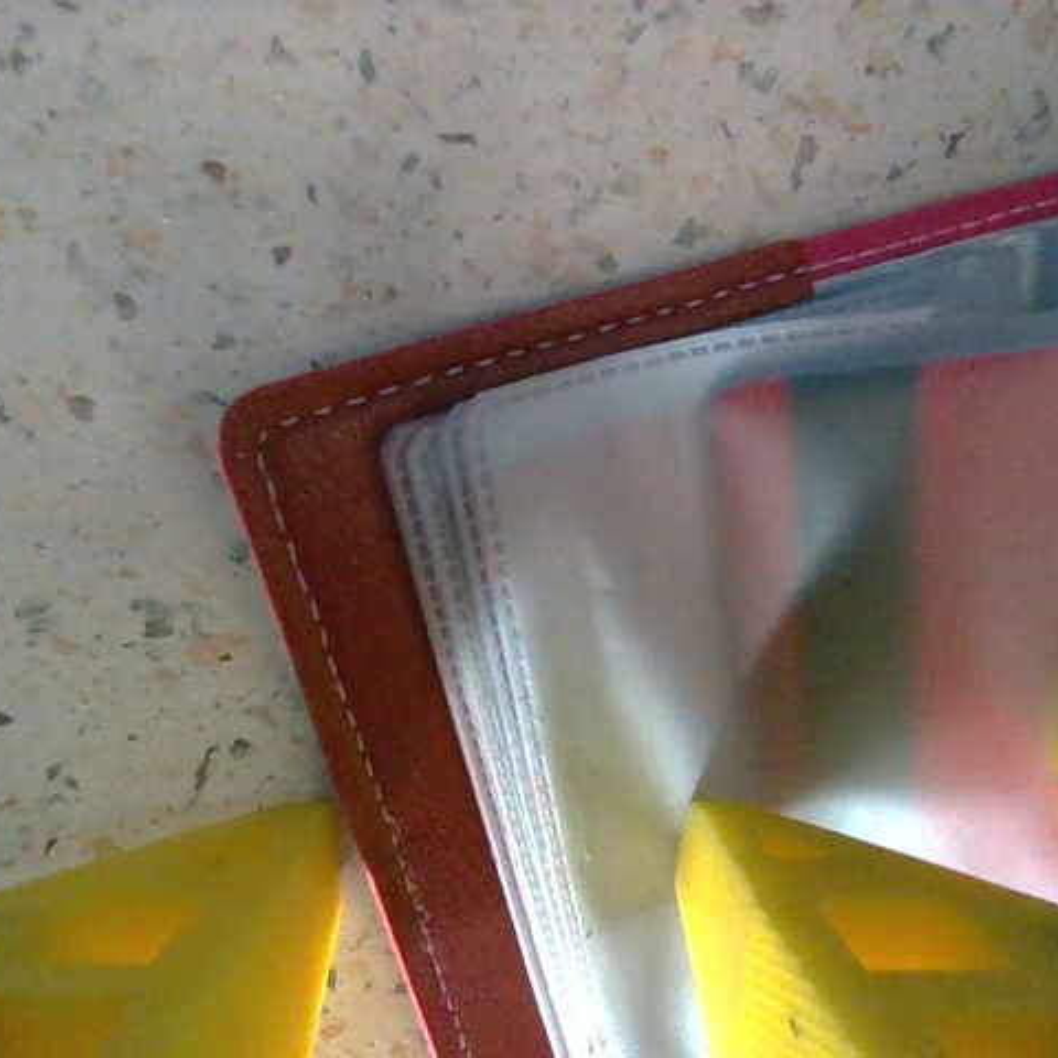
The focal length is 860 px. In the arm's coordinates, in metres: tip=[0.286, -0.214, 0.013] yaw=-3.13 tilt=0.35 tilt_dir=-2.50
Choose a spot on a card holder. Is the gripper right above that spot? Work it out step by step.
Card holder: pixel (322, 596)
Spot straight below the gripper: (509, 842)
Offset right in the picture ≈ -0.019 m
Offset up in the picture ≈ 0.029 m
Picture right, in the arm's axes = (cos(yaw), sin(yaw)) = (cos(-3.13), sin(-3.13)) = (-1.000, -0.012)
Picture up, in the arm's axes = (-sin(yaw), cos(yaw)) = (0.012, -1.000)
Move = offset right * picture right + offset up * picture up = -0.019 * (-1.000, -0.012) + 0.029 * (0.012, -1.000) = (0.019, -0.029) m
New position = tip + move = (0.286, -0.214) + (0.019, -0.029) = (0.305, -0.243) m
Distance to move = sqrt(0.019^2 + (-0.029)^2) = 0.035 m
Lined up (within 0.02 m)? 0.035 >= 0.02, so no
